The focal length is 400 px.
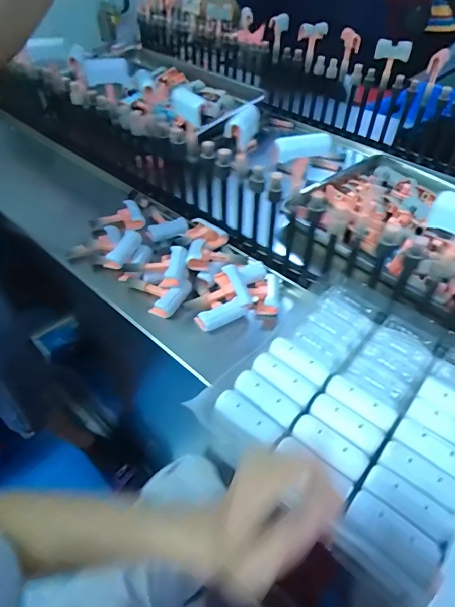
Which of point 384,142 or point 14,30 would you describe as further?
point 384,142

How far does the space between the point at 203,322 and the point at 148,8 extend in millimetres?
1394

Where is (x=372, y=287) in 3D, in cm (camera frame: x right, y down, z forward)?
(21.8, -2.5, 59.2)

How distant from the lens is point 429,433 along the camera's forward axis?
15.83 inches

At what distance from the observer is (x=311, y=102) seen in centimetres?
117.9

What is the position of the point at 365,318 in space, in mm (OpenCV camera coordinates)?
(189, 20, 543)

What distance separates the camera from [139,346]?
5.115 ft

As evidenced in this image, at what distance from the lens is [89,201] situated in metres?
1.350

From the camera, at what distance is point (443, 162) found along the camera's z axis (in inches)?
39.37

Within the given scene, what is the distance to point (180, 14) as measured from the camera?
1.418m

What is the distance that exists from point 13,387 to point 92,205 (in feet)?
2.163

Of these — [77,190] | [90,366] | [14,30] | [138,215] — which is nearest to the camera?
[14,30]

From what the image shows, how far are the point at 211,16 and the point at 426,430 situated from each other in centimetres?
134.5

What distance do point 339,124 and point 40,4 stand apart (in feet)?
2.723

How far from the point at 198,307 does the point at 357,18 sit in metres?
1.496

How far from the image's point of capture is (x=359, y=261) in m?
0.586

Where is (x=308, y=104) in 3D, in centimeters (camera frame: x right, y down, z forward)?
(24.5, -60.2, 118.8)

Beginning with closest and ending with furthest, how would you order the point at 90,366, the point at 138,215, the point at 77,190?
the point at 138,215 < the point at 77,190 < the point at 90,366

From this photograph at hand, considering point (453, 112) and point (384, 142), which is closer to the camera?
point (453, 112)

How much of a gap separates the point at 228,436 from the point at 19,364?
0.794 meters

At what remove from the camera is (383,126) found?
1071 millimetres

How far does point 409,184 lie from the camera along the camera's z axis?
93.9cm

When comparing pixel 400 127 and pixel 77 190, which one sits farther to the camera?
pixel 77 190
